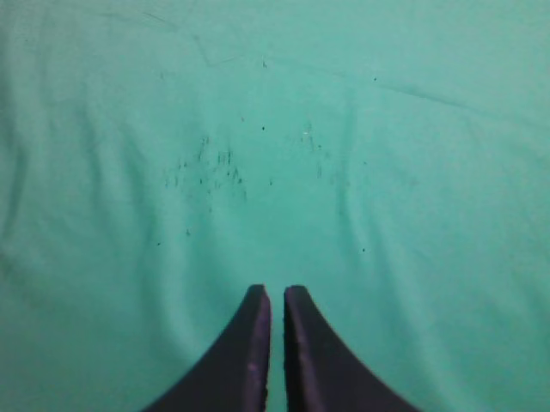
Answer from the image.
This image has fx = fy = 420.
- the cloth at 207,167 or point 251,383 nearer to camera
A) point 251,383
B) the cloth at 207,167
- A
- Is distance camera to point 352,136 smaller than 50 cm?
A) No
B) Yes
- B
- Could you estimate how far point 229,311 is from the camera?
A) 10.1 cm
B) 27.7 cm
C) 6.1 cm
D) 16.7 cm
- B
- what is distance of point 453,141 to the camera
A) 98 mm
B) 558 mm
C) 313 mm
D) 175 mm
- C
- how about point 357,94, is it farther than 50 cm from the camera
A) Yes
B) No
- B
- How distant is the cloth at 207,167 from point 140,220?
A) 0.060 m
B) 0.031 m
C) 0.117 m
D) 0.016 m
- A
